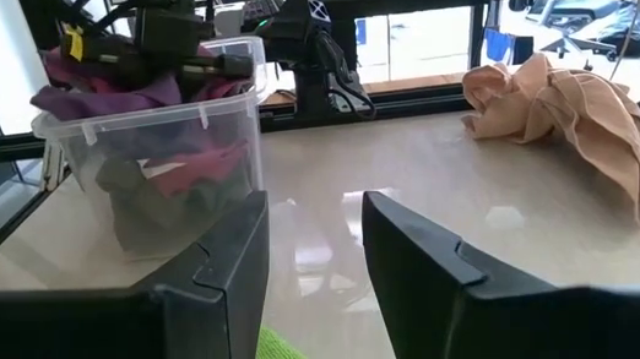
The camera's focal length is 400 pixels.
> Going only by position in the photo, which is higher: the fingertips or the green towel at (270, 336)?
The fingertips.
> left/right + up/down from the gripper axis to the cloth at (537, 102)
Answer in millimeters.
Right by 269 millimeters, down by 57 millimeters.
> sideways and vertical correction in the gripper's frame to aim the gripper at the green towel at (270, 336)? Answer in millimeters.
Left by 18 millimeters, down by 165 millimeters.
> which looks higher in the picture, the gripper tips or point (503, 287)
The gripper tips.
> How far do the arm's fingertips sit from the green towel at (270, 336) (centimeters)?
19.9 centimeters.
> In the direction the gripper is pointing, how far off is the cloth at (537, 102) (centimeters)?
32.3 centimeters.
